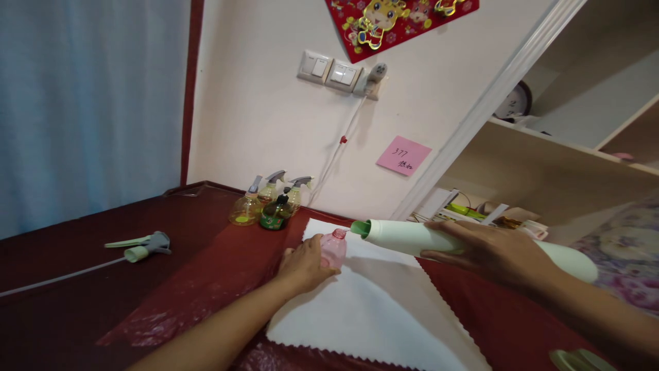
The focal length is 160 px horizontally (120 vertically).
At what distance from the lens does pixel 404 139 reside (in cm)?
54.2

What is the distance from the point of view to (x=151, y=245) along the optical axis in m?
0.320

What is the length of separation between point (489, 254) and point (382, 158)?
1.448ft

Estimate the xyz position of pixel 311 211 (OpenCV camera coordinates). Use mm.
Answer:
(-49, 135, 618)

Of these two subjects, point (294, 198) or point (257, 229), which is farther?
point (294, 198)

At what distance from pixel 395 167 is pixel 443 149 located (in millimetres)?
170

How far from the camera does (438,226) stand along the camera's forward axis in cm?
23.2

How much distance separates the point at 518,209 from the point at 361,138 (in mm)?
1178

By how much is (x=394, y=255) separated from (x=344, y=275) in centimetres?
21.9

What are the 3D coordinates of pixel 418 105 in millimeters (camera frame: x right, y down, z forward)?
(293, -326, 502)

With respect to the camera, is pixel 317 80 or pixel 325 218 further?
pixel 325 218

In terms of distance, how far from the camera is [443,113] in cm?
50.6

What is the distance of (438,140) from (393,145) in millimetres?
147

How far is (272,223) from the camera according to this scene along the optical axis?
1.479 ft

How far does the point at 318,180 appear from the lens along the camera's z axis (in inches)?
23.96

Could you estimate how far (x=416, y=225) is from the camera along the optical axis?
27.2 centimetres

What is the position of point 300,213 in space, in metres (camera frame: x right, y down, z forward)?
(-0.086, 0.134, 0.587)

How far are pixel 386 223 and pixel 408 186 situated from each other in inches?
14.13

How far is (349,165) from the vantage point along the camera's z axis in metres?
0.576

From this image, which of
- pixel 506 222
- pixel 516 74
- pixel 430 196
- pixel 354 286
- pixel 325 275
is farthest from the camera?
pixel 506 222

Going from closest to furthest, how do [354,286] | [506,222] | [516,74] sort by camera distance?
[354,286] → [516,74] → [506,222]

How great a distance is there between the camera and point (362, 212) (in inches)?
25.22
